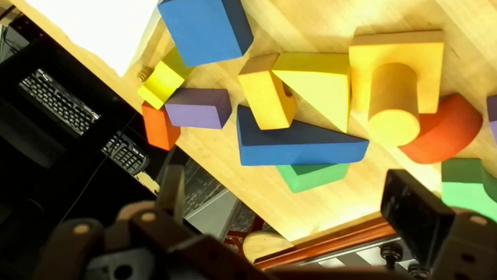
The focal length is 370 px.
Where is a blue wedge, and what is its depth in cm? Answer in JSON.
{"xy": [304, 154], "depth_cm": 43.5}
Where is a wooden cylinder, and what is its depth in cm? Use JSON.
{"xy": [393, 105], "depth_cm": 28.8}
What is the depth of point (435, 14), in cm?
31.3
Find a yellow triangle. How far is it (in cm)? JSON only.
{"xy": [321, 75], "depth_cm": 35.2}
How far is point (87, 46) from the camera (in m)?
0.465
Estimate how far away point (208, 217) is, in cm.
201.1
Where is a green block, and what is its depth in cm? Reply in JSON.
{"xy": [315, 177], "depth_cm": 45.3}
